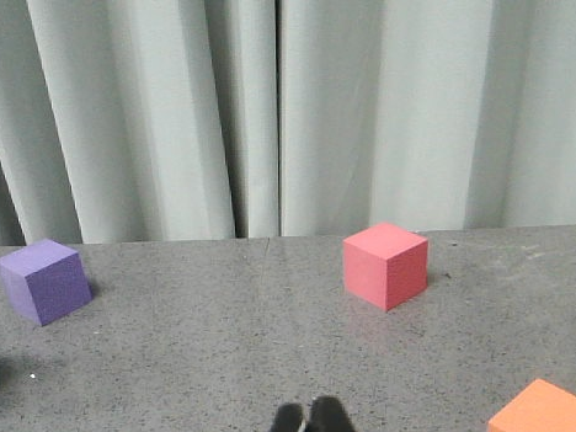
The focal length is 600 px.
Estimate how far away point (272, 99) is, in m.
0.685
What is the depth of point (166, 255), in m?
0.738
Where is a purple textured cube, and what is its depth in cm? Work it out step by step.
Pixel: (42, 276)
Opposite edges: (30, 244), (61, 317)
Size in pixels = sqrt((61 - 30)^2 + (317 - 244)^2) = 79 px
Physical size ≈ 8.3 cm
Depth = focal length * physical size / size in pixels = 600 * 8.3 / 79 = 63.0 cm
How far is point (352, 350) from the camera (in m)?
0.554
